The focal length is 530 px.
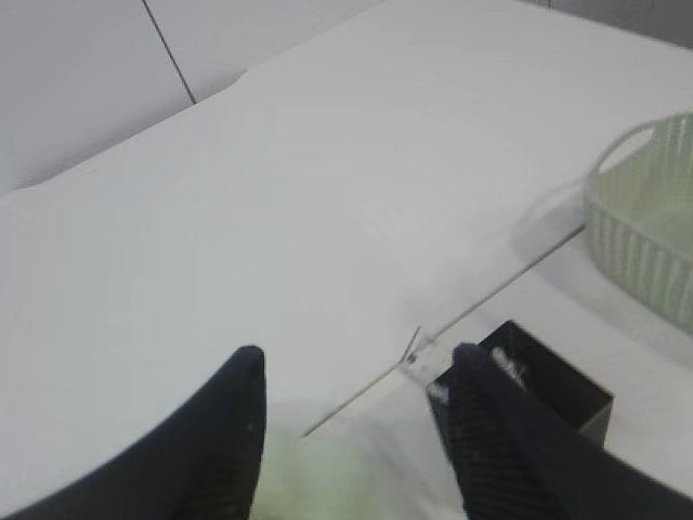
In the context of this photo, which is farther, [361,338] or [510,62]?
[510,62]

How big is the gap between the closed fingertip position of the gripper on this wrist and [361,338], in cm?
35.2

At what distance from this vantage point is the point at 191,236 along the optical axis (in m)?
0.62

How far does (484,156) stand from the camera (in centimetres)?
59.7

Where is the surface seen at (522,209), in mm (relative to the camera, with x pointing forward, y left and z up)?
(529, -173, 33)

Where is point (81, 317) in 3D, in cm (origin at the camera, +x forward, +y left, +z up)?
(56.6, 28.0, -7.9)

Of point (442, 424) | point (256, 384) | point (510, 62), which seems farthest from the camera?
point (510, 62)

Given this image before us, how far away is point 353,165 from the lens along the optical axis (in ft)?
2.10

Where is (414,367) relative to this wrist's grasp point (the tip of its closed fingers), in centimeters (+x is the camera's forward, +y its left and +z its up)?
(17.7, -3.5, -3.8)

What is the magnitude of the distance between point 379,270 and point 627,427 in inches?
9.48

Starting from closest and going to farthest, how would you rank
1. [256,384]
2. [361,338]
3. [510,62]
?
[256,384] < [361,338] < [510,62]

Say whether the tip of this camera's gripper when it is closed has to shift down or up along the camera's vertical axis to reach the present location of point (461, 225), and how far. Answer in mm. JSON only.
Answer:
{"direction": "up", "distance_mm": 49}

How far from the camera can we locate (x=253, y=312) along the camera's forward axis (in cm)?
51.7

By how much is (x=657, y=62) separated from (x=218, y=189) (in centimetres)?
55.4

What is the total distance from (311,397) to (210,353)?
0.372 feet

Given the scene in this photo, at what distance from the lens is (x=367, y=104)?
0.72 meters

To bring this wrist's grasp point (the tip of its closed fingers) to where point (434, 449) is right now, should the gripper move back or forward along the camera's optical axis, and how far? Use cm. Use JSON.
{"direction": "forward", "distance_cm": 26.8}

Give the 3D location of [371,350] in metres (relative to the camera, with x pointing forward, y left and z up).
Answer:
(0.457, -0.021, -0.093)

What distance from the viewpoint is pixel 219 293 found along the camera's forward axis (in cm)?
54.5

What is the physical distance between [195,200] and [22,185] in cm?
30.1

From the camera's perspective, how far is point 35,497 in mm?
439

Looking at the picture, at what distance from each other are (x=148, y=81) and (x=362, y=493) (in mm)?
669

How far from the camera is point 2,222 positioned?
72.8 centimetres

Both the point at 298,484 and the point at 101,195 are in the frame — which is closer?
the point at 298,484

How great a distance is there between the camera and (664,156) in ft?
1.52

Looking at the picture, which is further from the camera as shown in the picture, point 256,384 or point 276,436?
point 276,436

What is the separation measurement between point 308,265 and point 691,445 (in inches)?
13.58
